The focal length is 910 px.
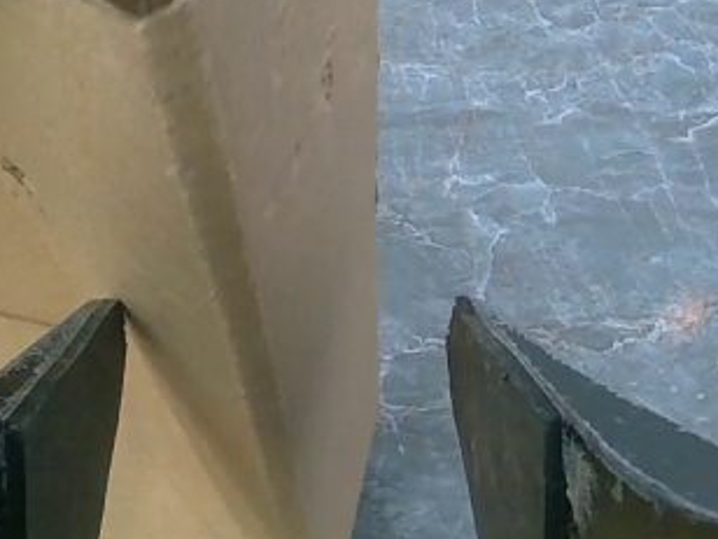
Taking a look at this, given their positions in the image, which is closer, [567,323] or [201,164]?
[201,164]

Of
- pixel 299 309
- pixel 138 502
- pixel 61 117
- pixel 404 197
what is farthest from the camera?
pixel 404 197

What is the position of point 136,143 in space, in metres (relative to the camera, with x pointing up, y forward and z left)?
(0.015, 0.107, 0.027)

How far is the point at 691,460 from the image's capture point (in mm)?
88

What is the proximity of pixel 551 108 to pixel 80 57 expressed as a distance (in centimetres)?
25.4

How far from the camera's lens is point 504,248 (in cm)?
30.0

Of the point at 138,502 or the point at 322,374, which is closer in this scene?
the point at 322,374

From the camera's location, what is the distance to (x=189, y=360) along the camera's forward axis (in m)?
0.15

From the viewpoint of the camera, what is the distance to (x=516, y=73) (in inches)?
13.34

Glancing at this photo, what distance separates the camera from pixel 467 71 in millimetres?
338

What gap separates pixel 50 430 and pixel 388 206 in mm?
212

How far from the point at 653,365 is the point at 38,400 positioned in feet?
0.72

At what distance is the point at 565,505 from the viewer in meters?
0.09

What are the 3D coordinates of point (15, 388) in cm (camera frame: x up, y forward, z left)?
(-1.4, 10.5, 4.0)

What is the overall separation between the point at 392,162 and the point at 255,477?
163mm

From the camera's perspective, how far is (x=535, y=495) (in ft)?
0.33

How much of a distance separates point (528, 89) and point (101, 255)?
0.731 feet

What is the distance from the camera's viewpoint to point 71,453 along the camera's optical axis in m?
0.11

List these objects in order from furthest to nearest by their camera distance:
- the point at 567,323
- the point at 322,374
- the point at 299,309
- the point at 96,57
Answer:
the point at 567,323, the point at 322,374, the point at 299,309, the point at 96,57

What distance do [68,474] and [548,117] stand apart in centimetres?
25.3

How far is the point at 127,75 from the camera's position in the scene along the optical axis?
0.316 feet

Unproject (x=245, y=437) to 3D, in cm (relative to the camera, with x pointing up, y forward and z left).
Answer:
(-2.9, 16.0, 2.0)
